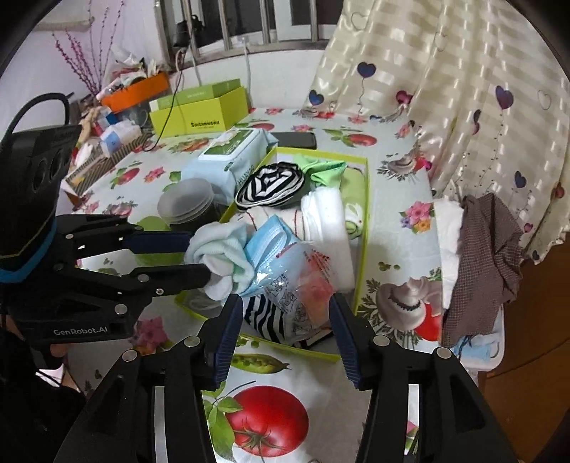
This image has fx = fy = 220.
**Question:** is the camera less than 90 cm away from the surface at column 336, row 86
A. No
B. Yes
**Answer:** B. Yes

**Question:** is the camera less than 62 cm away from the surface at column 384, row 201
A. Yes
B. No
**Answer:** A. Yes

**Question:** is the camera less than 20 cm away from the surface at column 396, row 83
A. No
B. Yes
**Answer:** A. No

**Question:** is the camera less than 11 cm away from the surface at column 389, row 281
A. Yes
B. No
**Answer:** B. No

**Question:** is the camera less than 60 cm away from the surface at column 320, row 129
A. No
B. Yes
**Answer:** B. Yes

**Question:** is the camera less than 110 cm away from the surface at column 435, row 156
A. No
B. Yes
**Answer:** B. Yes

